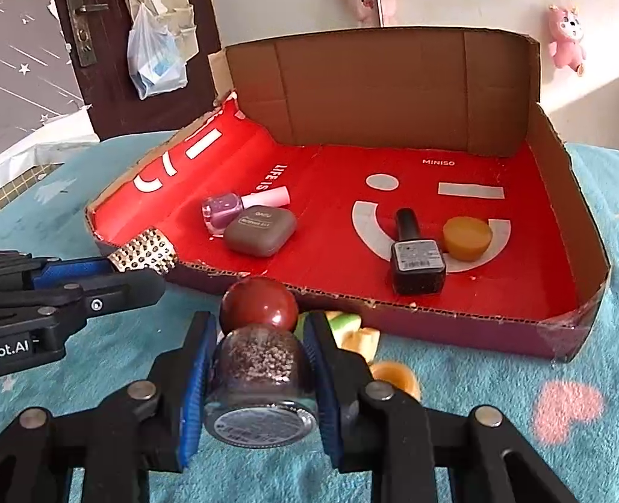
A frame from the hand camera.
distant one of point (258,372), point (155,151) = point (155,151)
the round red cap located at (259,305) depth (m) = 0.11
measured depth of point (141,354) (m) = 0.22
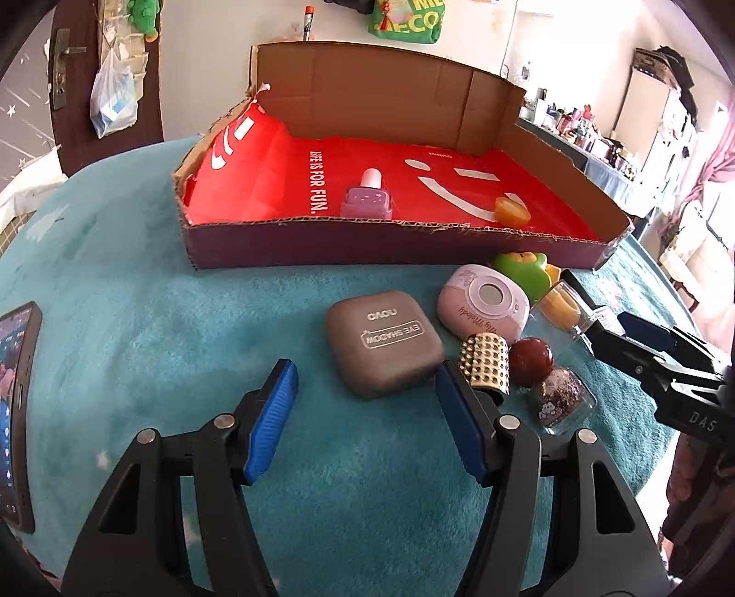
distant one of the pink nail-polish bottle located at (367,202), the orange cap located at (512,211) = orange cap
point (572,339) depth (m) = 0.16
measured depth of the grey eye-shadow case located at (383,341) (m) = 0.12
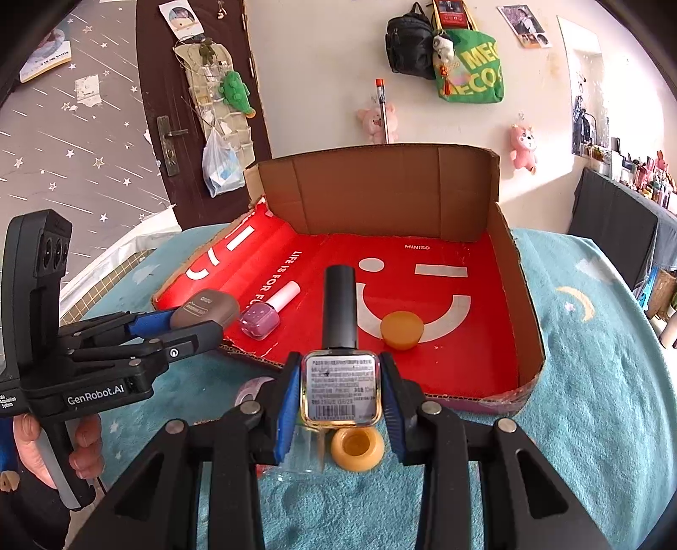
distant one of the pink nail polish bottle located at (265,315), the square nail polish bottle located at (339,387) = pink nail polish bottle
point (374,464) depth (m) = 0.14
measured depth of point (150,460) (m) = 0.05
